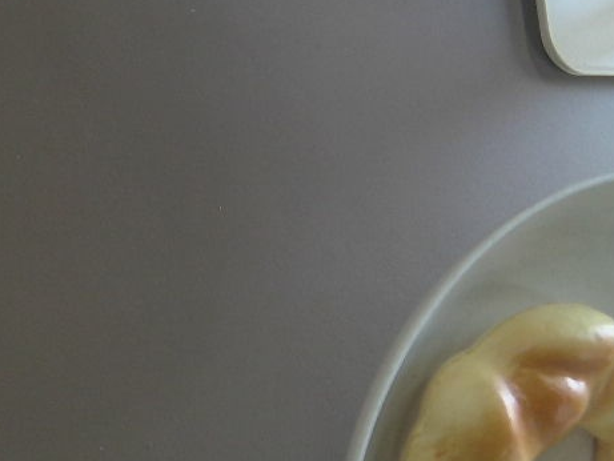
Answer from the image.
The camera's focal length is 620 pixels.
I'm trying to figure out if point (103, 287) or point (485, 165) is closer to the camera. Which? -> The closer one is point (103, 287).
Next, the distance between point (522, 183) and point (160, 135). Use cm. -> About 28.7 centimeters.
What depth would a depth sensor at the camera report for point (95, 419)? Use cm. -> About 33.0 centimeters from the camera.
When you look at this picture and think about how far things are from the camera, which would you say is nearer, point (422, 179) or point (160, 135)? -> That would be point (160, 135).
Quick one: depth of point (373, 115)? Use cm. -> Its depth is about 43.5 centimeters.
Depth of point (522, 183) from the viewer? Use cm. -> It's roughly 49.3 centimeters from the lens.
